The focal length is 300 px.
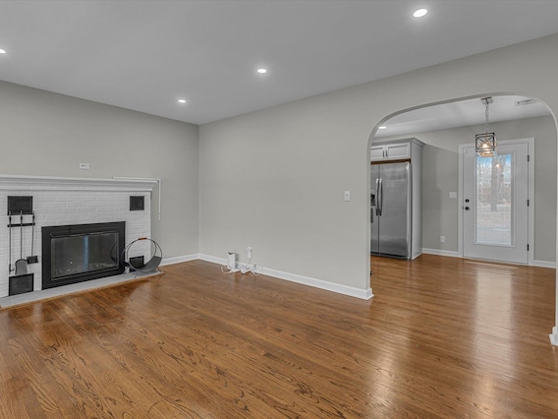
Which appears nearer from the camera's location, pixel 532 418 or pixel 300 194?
pixel 532 418

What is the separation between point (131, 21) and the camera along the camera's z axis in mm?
2322

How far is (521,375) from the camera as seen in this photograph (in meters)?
2.02

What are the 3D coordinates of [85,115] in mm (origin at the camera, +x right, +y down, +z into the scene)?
(-2751, -1338, 4225)

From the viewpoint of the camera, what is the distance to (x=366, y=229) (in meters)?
3.55

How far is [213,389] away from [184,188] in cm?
412

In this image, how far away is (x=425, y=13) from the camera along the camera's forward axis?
2.19 metres

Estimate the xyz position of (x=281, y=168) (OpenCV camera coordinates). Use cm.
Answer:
(4, -61, 442)

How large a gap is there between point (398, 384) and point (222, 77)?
3334 millimetres

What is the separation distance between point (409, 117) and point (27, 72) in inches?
208

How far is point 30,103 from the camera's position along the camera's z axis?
12.3ft

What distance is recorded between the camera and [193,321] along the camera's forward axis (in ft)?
9.54

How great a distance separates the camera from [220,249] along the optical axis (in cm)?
532

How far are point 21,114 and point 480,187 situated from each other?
24.0ft

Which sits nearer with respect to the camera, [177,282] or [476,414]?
[476,414]

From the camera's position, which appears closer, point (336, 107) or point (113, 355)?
point (113, 355)

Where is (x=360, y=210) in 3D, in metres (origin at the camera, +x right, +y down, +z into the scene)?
(0.98, 0.02, 3.59)

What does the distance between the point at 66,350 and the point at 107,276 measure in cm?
221

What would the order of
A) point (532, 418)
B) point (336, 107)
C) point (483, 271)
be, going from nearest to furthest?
point (532, 418), point (336, 107), point (483, 271)

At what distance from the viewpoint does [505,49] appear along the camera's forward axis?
265cm

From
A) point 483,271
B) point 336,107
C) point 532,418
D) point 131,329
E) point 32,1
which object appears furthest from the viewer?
point 483,271

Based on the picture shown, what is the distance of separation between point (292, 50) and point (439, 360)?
9.40 ft

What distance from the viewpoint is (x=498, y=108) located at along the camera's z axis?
15.1 feet
